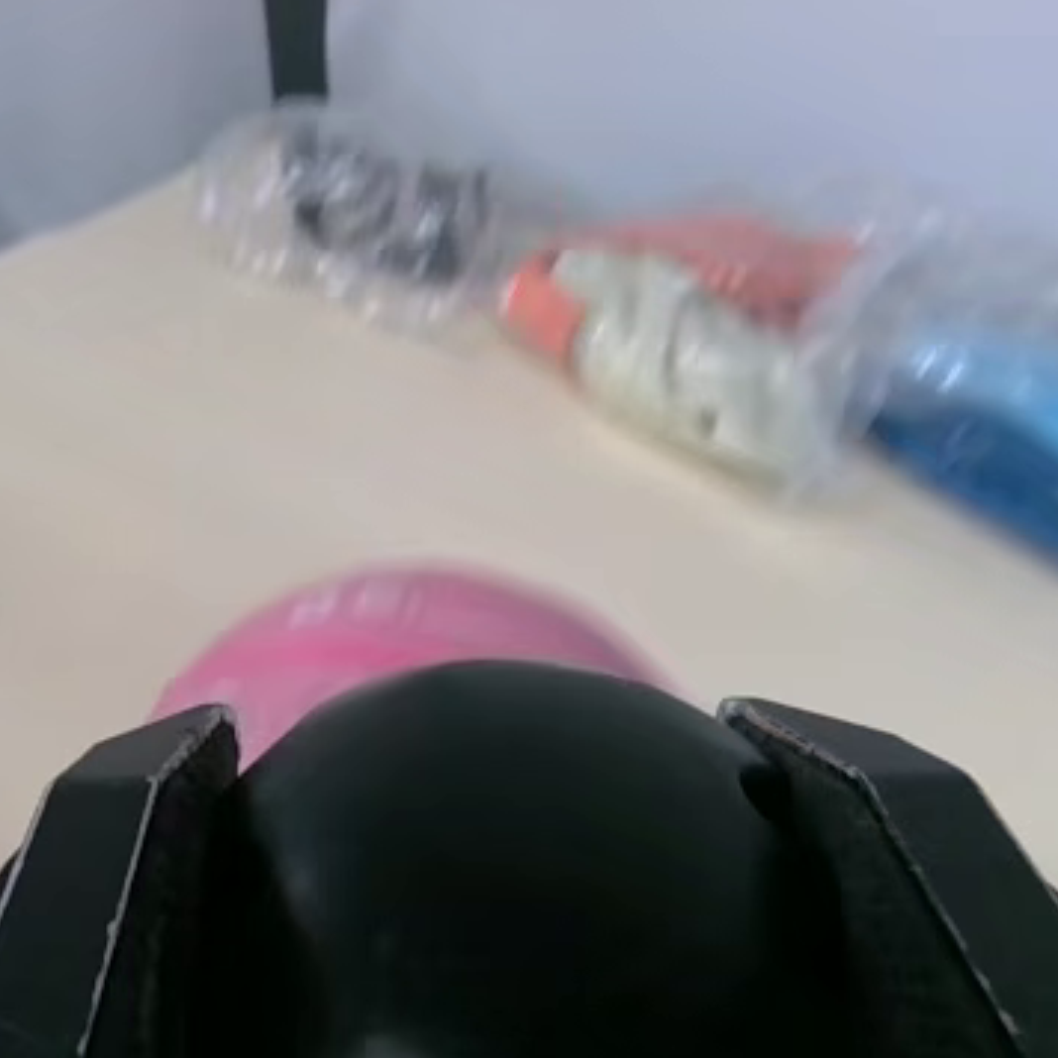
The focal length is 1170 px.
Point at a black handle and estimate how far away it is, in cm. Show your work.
Pixel: (500, 943)
Endpoints: (230, 933), (802, 979)
Apparent span = √((802 - 230)² + (979 - 933)²) = 574 px
Actual span ≈ 3.7 cm
Depth = focal length · actual span / apparent span = 1170 · 3.7 / 574 = 7.5 cm
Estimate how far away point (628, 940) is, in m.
0.07
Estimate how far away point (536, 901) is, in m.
0.07
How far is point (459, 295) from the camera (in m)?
0.70
